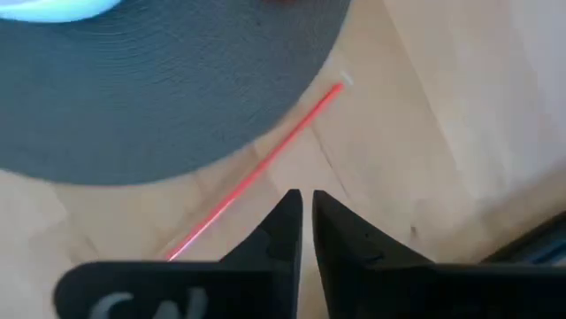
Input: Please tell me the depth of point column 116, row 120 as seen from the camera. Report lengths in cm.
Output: roughly 21.1 cm
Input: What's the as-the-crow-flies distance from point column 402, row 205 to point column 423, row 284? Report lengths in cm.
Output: roughly 19.3 cm
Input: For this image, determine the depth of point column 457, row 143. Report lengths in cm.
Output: roughly 22.0 cm
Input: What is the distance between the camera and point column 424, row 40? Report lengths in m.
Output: roughly 0.220 m
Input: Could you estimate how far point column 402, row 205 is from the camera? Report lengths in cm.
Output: roughly 21.9 cm
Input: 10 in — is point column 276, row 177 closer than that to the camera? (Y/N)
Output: Y
